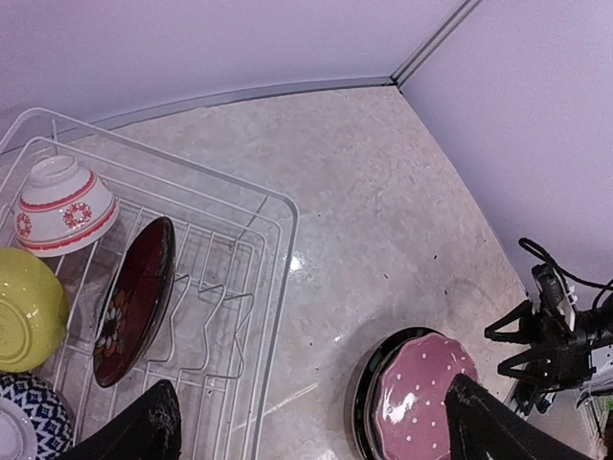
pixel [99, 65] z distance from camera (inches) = 13
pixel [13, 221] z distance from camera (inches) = 11
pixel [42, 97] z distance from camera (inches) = 12
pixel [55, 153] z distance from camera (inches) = 14
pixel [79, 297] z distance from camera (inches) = 12
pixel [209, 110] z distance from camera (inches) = 19
